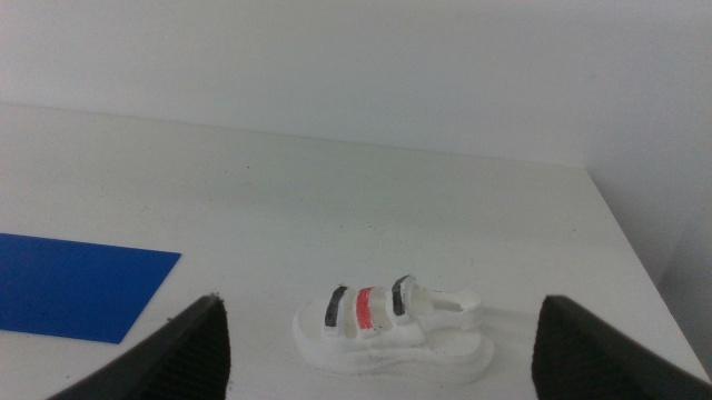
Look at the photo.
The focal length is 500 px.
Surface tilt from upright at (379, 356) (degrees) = 4°
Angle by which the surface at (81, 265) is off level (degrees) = 0°
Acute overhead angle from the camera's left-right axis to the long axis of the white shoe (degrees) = 1°
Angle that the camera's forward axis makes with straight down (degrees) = 62°
